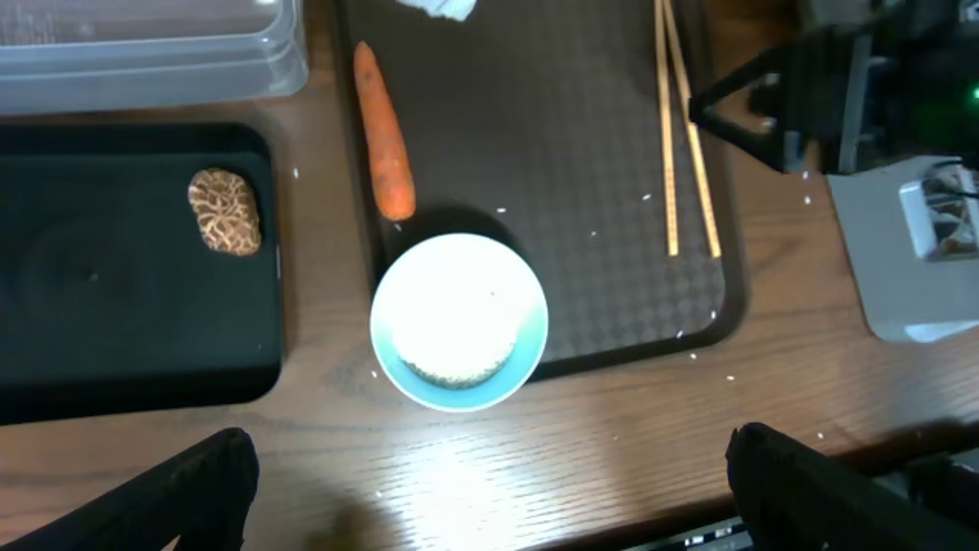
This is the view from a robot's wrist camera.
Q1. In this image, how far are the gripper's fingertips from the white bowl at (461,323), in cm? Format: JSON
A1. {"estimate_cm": 27.9}

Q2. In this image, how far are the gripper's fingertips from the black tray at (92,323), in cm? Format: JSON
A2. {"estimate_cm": 37.4}

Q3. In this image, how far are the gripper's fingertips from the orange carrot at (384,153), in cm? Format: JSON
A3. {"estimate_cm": 29.6}

